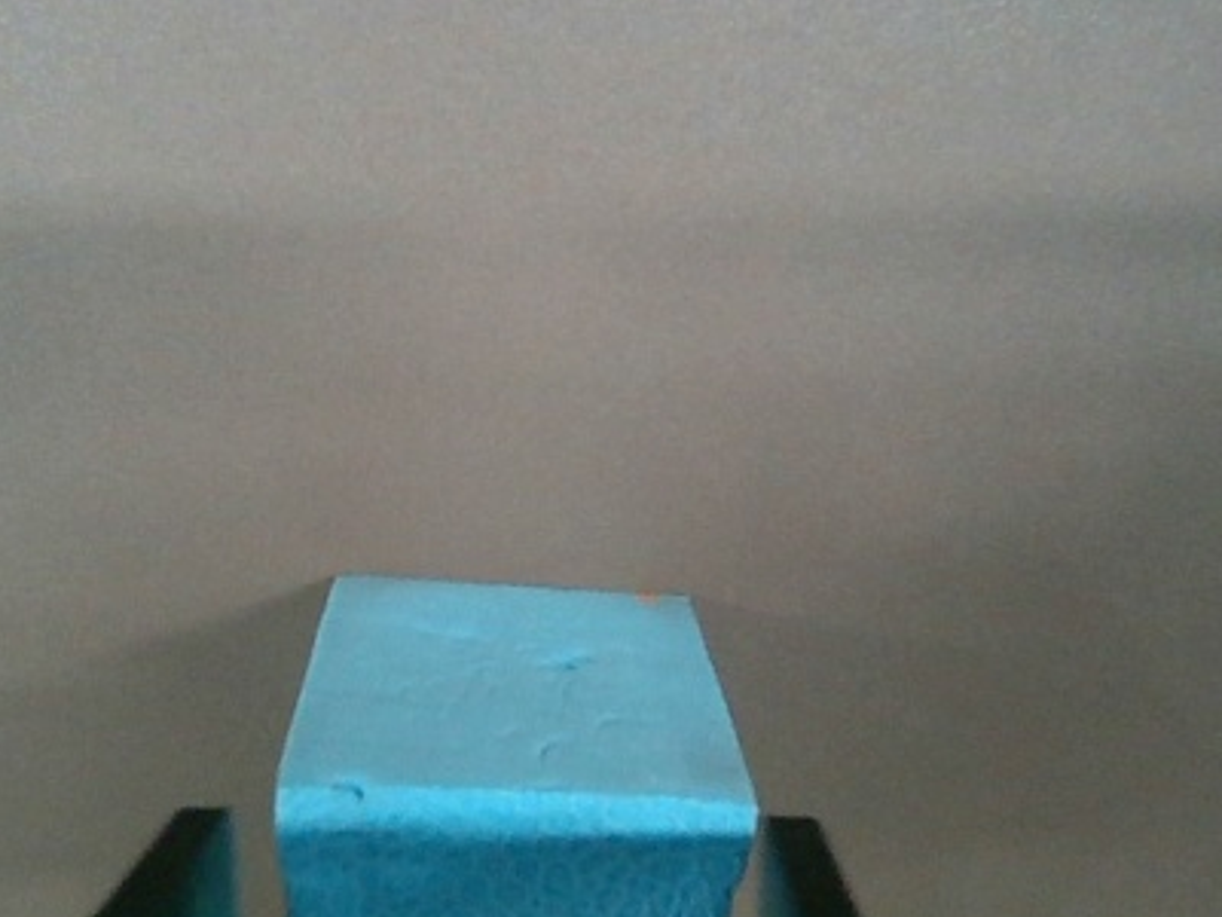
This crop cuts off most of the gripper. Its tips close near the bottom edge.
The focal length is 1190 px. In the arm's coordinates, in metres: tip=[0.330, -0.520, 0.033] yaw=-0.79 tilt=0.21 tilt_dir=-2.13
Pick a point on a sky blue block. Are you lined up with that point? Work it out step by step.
Sky blue block: at (517, 817)
Where the gripper would land: (497, 898)
Offset right in the image ≈ 0.003 m
Offset up in the image ≈ 0.026 m
Image right, in the arm's axes = (cos(yaw), sin(yaw)) = (cos(-0.79), sin(-0.79)) = (0.704, -0.710)
Image up, in the arm's axes = (-sin(yaw), cos(yaw)) = (0.710, 0.704)
Move = offset right × image right + offset up × image up = 0.003 × (0.704, -0.710) + 0.026 × (0.710, 0.704) = (0.021, 0.016) m
New position = tip + move = (0.330, -0.520) + (0.021, 0.016) = (0.351, -0.504) m
Length of the move = √(0.021² + 0.016²) = 0.026 m
Lined up (within 0.02 m)? 0.026 ≥ 0.02, so no
